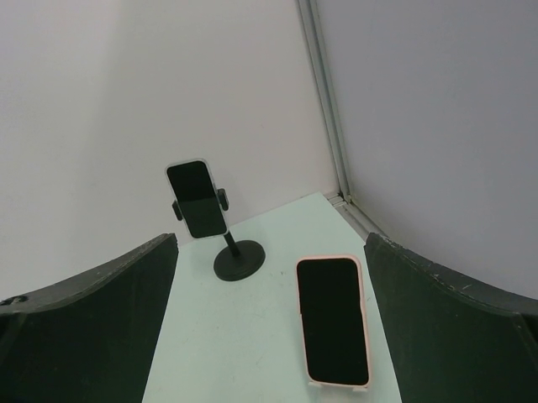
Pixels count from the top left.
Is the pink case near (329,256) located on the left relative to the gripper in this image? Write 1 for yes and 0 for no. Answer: 0
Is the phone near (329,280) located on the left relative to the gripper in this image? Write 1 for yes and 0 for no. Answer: 0
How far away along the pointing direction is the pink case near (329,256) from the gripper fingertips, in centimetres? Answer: 10.2
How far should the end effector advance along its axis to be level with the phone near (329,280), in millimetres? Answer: 81
